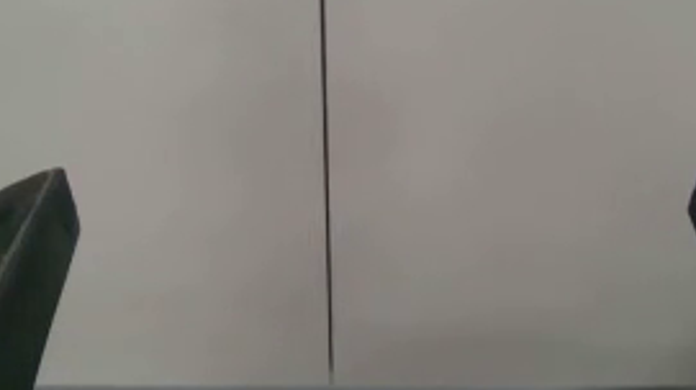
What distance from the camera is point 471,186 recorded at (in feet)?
1.981

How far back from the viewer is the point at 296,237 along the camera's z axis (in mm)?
631

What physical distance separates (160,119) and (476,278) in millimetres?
277

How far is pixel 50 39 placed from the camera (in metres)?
0.522

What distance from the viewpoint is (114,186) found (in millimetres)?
598

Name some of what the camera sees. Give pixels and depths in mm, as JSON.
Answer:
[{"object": "cabinet doors", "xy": [340, 42], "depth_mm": 526}]

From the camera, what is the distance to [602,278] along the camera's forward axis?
666 millimetres

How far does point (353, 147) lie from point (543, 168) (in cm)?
13.6

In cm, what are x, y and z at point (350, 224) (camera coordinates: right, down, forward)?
(0.0, 2.3, 62.5)

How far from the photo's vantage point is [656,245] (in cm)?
64.5

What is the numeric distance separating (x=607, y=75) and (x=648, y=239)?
0.159 metres

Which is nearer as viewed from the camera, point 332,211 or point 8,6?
point 8,6

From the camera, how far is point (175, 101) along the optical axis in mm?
553

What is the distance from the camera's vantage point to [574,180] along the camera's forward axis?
1.976 feet

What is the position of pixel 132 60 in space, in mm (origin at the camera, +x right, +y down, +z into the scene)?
(-140, -86, 533)

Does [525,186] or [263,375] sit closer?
[525,186]

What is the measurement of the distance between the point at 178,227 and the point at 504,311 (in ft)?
0.904

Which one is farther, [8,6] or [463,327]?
[463,327]
